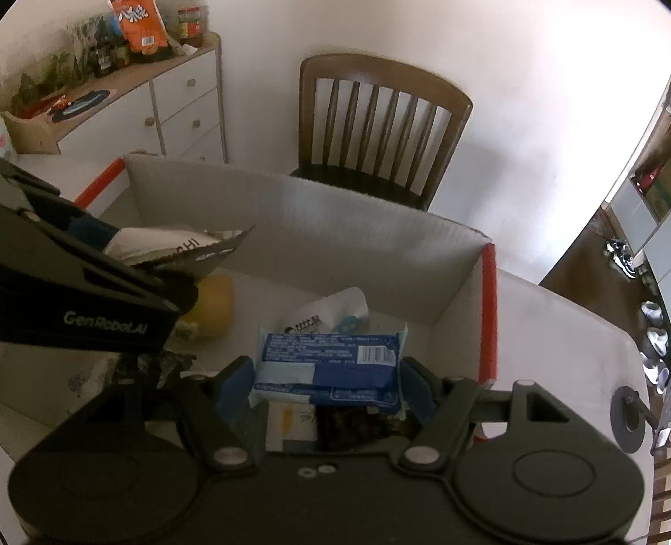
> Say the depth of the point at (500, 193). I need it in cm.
86.6
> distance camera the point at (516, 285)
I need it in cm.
29.2
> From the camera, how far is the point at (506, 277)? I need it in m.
0.296
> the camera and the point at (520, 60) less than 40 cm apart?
nope
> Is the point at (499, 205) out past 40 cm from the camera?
yep
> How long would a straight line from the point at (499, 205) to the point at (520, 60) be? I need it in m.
0.457
